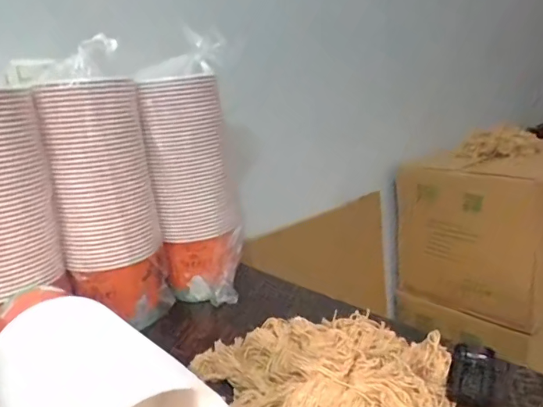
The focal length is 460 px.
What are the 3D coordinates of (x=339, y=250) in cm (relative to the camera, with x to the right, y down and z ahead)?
(25.3, 17.4, 169.6)

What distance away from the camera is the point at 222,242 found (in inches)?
34.97

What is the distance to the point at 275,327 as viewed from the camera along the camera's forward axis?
26.98 inches

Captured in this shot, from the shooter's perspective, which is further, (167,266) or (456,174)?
(456,174)

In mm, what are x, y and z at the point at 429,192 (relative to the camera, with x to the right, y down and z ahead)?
(516, -35, 1495)

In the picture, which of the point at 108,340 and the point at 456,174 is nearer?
the point at 108,340

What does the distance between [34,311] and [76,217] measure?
0.628ft

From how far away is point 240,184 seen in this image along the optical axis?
5.218 ft

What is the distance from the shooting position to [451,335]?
163.3 centimetres

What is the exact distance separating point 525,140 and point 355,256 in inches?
30.96

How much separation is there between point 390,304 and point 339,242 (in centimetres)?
28.8

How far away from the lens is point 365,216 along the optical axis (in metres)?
1.51

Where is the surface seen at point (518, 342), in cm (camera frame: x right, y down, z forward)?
(98.2, 55.4, 181.9)

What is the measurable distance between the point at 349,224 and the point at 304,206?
0.567 feet

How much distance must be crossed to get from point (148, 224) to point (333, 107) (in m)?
0.49

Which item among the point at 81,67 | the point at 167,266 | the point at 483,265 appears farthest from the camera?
the point at 483,265

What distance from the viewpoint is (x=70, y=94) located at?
647mm

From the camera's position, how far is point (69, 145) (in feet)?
2.22

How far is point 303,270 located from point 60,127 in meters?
1.29

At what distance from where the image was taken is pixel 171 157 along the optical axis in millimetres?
797

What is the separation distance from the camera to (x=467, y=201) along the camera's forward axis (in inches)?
60.46

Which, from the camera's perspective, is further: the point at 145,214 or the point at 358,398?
the point at 145,214

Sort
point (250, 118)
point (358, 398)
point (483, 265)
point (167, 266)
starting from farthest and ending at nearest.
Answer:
point (483, 265) → point (250, 118) → point (167, 266) → point (358, 398)
